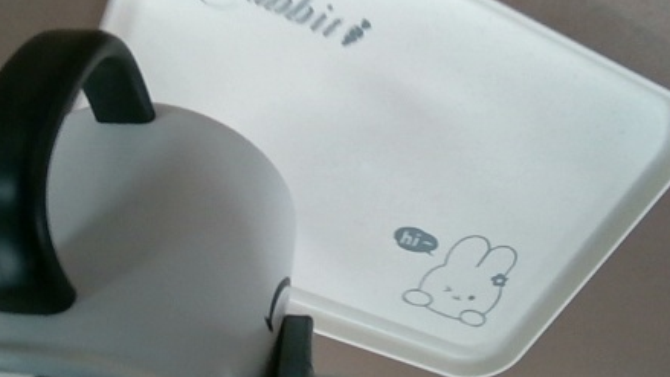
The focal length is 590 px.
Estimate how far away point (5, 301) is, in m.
0.102
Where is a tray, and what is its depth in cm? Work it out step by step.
Pixel: (470, 159)
Edges: (106, 8), (599, 266)
Apparent span = √((599 − 106)² + (266 − 8)²) = 556 px
Real span ≈ 31.0 cm
Distance from the camera = focal length × real span ÷ apparent span = 590 × 31.0 ÷ 556 = 32.9 cm
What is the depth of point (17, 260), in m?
0.096
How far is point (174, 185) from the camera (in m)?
0.140
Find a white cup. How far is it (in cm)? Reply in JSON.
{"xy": [157, 225], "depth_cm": 13.0}
